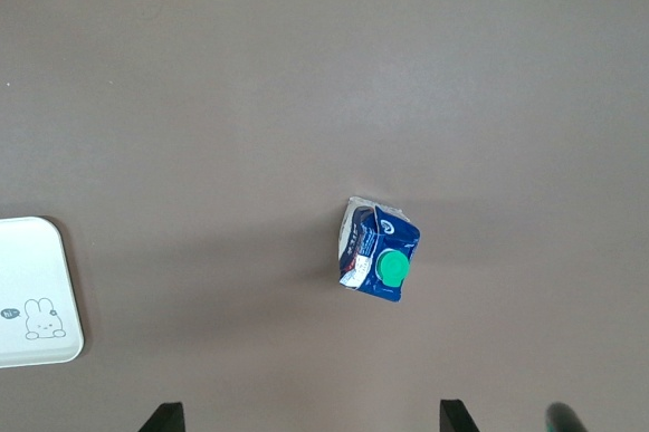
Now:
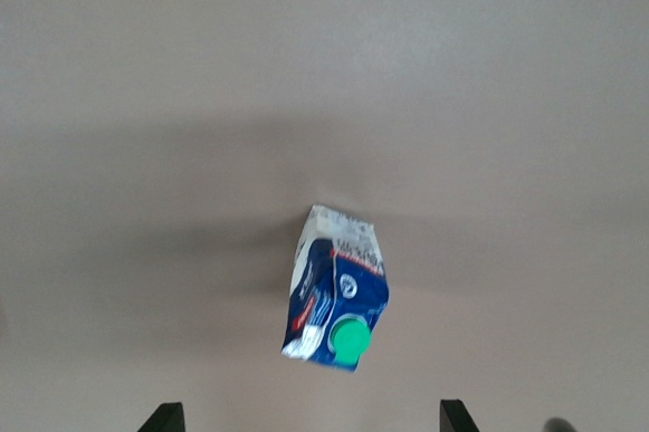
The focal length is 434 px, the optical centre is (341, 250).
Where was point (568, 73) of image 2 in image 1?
[545, 70]
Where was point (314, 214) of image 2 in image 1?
[352, 201]
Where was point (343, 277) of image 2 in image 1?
[382, 220]
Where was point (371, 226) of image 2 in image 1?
[399, 210]
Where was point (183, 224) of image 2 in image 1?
[246, 222]
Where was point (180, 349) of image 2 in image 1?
[244, 336]
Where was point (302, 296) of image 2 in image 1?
[350, 252]
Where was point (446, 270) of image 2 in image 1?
[468, 245]
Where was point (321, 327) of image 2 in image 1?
[369, 257]
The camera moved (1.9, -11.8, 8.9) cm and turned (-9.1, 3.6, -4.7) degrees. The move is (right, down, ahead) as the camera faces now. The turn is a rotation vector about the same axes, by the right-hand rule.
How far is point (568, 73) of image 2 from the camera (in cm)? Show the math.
Same point in image 1: (545, 70)
Lens distortion: small
Without the rotation = (545, 70) rotated by (9.1, -3.6, 4.7) degrees = (545, 8)
Disparity in y = 8 - 73 = -65 px
Pixels from centre = 8 - 250 = -242 px
Depth = (focal length · move down - pixels from centre · move ahead) / disparity = (434 · (-11.8) - (-242) · 8.9) / (-65) = (-5121.2 - (-2153.8)) / (-65) = -2967.4 / (-65) = 45.7 cm
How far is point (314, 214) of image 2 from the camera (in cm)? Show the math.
Same point in image 1: (352, 201)
Lens distortion: small
Without the rotation = (352, 201) rotated by (9.1, -3.6, 4.7) degrees = (332, 129)
Disparity in y = 129 - 214 = -85 px
Pixels from centre = 129 - 250 = -121 px
Depth = (focal length · move down - pixels from centre · move ahead) / disparity = (434 · (-11.8) - (-121) · 8.9) / (-85) = (-5121.2 - (-1076.9)) / (-85) = -4044.3 / (-85) = 47.6 cm
